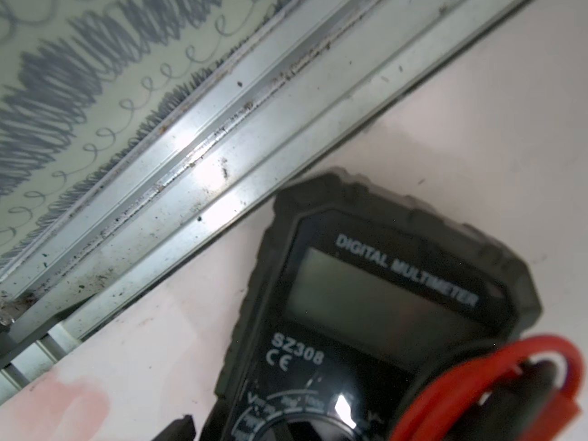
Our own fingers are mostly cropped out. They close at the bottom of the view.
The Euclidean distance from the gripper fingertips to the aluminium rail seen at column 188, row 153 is 0.12 meters.
